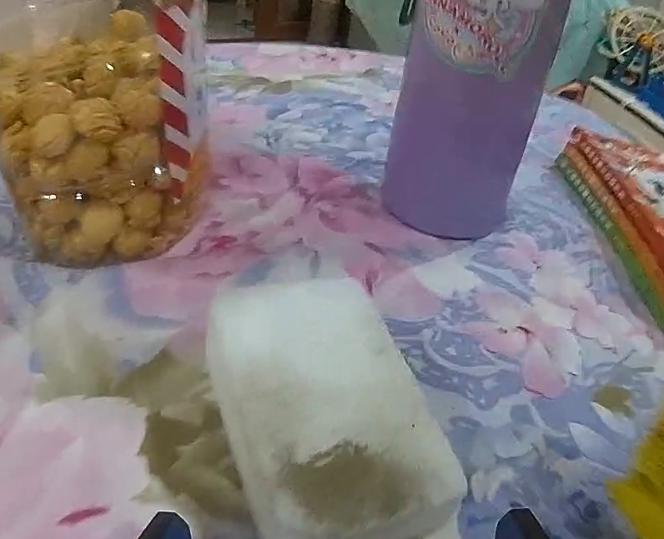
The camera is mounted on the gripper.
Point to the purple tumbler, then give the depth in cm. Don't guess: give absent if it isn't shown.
column 480, row 62, 18.6 cm

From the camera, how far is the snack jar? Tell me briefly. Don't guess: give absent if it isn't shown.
Maybe 16.0 cm.

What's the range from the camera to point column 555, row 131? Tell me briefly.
Estimated at 38.2 cm.

